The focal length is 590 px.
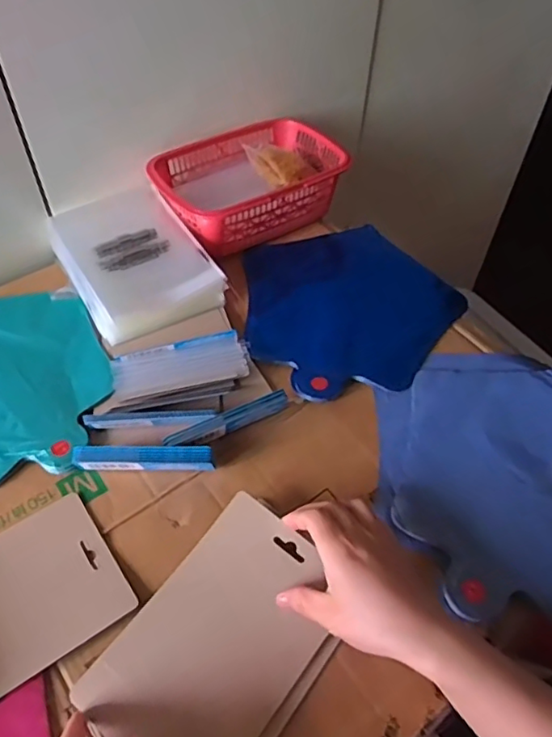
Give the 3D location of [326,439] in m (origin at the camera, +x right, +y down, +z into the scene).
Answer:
(0.045, 0.064, 0.530)

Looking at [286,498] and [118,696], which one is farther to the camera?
[286,498]

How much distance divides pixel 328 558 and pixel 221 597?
9.5 centimetres

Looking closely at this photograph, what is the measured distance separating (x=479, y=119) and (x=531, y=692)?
1.137 m

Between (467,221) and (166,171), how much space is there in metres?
0.895

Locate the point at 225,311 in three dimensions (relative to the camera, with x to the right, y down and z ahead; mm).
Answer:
(-54, -61, 631)

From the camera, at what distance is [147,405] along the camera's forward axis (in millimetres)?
525

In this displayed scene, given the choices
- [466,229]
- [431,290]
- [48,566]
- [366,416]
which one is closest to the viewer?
[48,566]

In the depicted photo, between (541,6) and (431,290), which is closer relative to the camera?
(431,290)

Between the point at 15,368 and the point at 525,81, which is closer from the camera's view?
the point at 15,368

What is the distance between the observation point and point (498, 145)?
1238 millimetres

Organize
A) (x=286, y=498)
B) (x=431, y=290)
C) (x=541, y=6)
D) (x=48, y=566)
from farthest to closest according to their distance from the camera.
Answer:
1. (x=541, y=6)
2. (x=431, y=290)
3. (x=286, y=498)
4. (x=48, y=566)

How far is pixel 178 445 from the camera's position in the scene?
48.8 cm

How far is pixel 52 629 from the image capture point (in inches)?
16.48

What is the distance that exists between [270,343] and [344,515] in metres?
0.223

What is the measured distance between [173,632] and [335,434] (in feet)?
0.706

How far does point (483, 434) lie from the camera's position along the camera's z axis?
1.742 ft

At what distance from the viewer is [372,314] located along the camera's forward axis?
628 mm

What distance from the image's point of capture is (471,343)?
2.021 ft

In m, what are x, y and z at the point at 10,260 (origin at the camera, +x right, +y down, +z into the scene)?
(-0.320, -0.130, 0.707)

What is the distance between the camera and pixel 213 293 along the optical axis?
60.7 centimetres

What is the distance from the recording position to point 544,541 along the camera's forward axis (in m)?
0.469

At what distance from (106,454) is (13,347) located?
0.182 m
